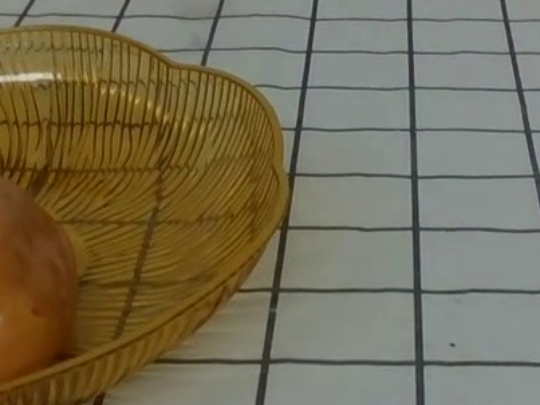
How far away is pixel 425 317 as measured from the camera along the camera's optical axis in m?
0.395

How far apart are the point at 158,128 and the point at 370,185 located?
8.6 cm

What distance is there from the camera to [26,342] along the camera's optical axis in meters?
0.327

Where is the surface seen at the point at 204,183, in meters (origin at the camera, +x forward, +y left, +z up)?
(0.460, 0.024, 0.007)

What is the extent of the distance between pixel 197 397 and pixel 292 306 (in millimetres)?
55

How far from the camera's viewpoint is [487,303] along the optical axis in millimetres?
400

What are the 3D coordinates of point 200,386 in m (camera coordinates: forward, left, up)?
(0.369, 0.021, -0.056)

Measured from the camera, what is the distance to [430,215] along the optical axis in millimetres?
451

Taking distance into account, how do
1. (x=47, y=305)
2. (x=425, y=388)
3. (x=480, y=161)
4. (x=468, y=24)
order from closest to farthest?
(x=47, y=305)
(x=425, y=388)
(x=480, y=161)
(x=468, y=24)

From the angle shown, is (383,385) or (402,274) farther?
(402,274)

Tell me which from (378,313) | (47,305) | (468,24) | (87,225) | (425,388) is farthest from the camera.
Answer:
(468,24)

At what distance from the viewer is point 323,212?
1.497 ft

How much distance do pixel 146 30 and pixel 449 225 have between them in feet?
0.763

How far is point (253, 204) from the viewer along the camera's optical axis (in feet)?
1.380

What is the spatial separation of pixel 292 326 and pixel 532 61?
23.6 cm

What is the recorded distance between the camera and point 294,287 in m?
0.413

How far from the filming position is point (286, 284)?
1.362 feet

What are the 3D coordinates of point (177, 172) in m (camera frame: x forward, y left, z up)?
(0.473, 0.035, 0.011)

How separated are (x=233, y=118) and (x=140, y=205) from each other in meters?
0.048

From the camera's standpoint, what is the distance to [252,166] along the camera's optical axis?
0.434m

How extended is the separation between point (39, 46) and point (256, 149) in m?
0.115

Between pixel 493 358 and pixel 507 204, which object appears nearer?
pixel 493 358

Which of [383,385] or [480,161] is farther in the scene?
[480,161]
